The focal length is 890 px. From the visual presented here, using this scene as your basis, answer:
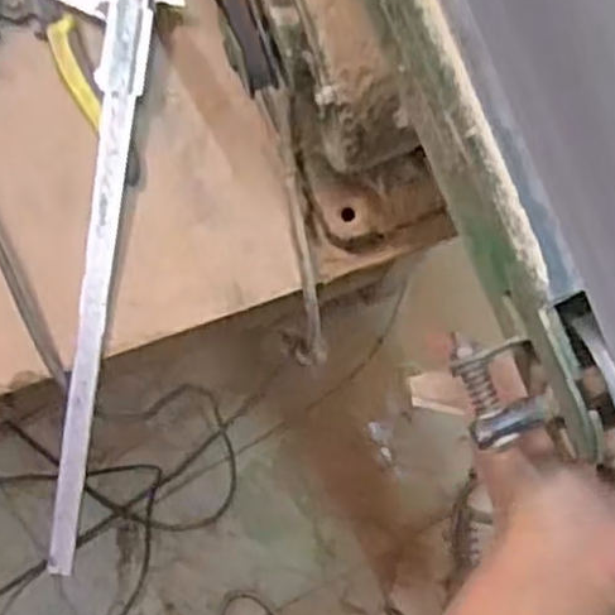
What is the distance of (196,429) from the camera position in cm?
124.1

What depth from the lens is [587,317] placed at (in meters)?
0.299

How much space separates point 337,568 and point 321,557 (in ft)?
0.216

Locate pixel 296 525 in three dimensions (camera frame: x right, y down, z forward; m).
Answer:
(-0.017, 0.322, 1.269)

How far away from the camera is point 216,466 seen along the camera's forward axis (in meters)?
1.248

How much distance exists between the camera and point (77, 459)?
1.790 ft

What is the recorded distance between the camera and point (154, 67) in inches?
22.75

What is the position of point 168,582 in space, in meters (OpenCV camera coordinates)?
(-0.197, 0.391, 1.217)

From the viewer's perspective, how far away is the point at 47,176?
57.8 cm

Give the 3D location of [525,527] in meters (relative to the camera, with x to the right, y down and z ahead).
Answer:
(0.090, 0.091, 0.354)

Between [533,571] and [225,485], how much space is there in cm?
93.3

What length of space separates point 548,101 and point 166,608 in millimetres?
1071

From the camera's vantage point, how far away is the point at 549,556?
0.349m

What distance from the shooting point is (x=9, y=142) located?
0.577 m

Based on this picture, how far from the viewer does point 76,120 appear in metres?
0.584
